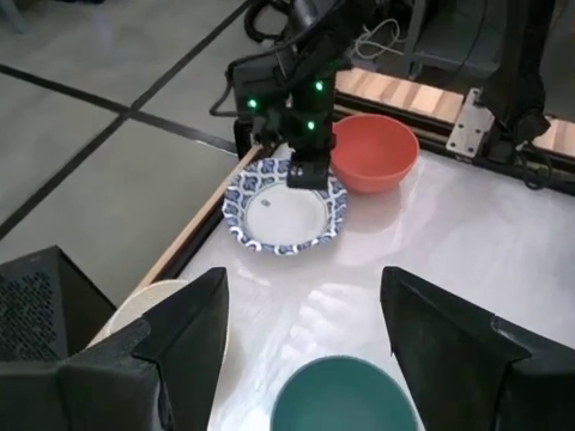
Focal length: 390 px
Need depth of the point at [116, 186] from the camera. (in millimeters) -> 1865
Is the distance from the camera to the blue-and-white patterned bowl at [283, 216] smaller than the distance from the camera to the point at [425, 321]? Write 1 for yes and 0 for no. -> 0
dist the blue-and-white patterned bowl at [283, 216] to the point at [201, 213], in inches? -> 5
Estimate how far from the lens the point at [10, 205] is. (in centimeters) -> 178
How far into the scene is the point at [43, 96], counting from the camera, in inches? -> 92
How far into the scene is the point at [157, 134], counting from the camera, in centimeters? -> 210
